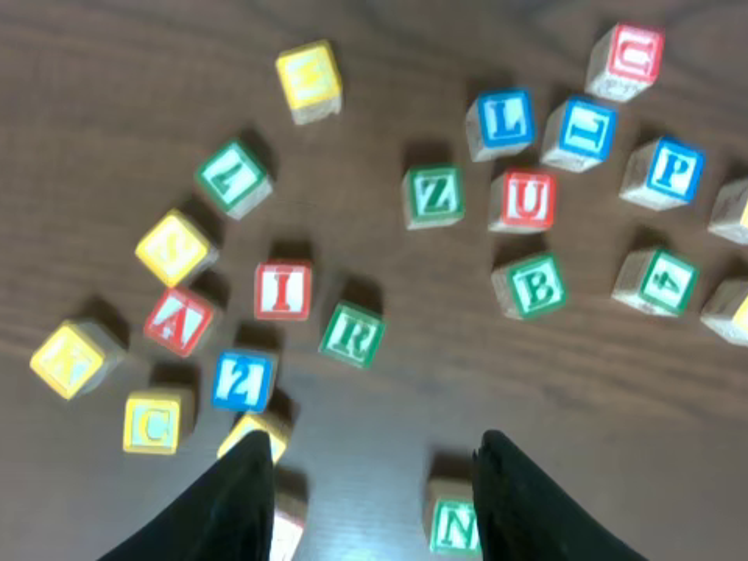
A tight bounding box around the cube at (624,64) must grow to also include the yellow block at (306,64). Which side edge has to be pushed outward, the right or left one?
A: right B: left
B
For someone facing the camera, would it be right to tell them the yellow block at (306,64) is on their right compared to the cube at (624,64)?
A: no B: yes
B
